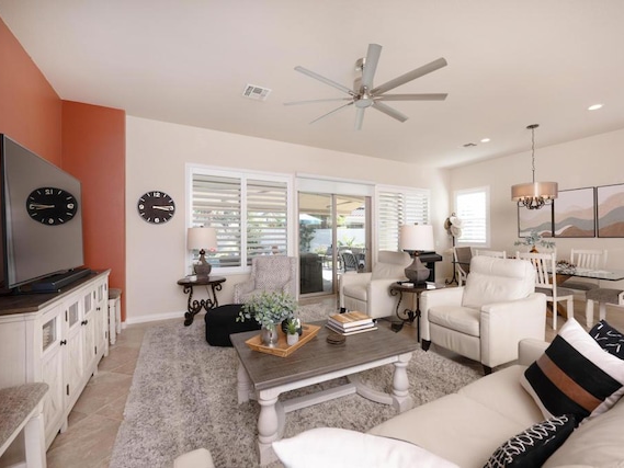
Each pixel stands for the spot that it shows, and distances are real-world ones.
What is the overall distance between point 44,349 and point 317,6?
2.77 meters

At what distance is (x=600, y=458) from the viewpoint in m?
0.49

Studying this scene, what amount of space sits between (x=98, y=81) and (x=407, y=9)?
3.12 m

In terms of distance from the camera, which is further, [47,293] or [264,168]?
[264,168]

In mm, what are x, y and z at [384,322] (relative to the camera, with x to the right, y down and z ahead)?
(1004, 1226, 3932)

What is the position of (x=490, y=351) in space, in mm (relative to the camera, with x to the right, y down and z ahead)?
(1425, 934, 2245)

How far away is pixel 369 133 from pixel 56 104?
401 cm

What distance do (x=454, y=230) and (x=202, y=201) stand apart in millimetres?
5428

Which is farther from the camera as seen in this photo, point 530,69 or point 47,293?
point 530,69

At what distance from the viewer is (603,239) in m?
4.50

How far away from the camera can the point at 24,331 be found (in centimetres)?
153

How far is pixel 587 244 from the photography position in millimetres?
4677

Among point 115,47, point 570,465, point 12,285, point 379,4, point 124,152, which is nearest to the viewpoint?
point 570,465

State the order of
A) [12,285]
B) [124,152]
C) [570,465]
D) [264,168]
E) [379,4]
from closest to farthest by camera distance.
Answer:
[570,465] < [12,285] < [379,4] < [124,152] < [264,168]

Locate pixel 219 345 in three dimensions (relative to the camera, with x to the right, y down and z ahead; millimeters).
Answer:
(-978, 1193, 3083)

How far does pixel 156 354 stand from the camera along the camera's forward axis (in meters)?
2.95

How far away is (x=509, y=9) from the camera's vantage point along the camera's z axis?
2020mm

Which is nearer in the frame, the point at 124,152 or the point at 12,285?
the point at 12,285

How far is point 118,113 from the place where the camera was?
3780mm

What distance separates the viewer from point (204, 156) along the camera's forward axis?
4408 mm

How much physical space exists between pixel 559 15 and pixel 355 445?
122 inches

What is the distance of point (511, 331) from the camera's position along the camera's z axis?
234 cm

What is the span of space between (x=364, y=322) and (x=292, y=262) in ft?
6.90
